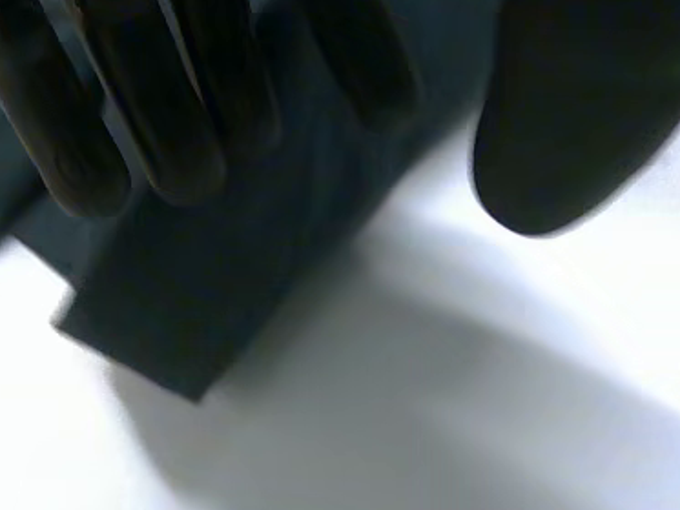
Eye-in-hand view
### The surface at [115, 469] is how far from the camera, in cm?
20.9 centimeters

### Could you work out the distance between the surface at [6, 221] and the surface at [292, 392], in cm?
18.8 centimeters

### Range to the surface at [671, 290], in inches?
7.8 inches

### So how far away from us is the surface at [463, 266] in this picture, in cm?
22.0 centimeters

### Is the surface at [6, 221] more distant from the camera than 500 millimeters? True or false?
False

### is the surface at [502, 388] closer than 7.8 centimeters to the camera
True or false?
False

